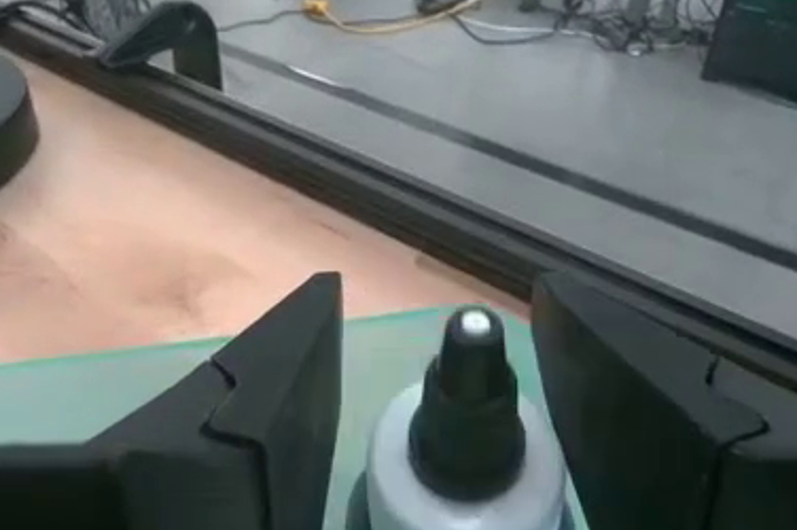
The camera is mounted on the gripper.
Specify the displacement of the fingertips to the bottle, resolved along the gripper's left-right, up-down and forward-back axes. Measure in metres.
Answer: 0.000 metres right, 0.012 metres down, 0.028 metres back
